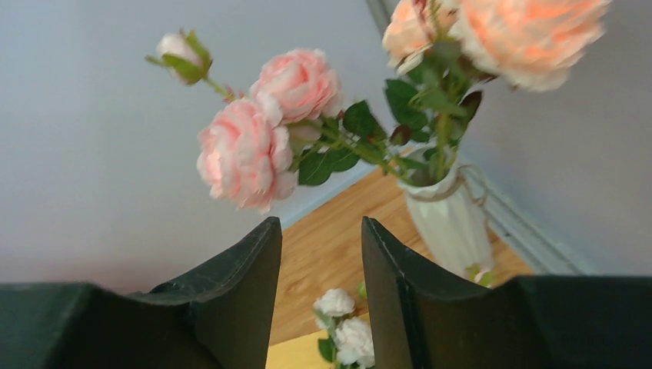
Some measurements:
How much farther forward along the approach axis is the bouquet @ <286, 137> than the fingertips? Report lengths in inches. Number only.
2.5
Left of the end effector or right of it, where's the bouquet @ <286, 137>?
left
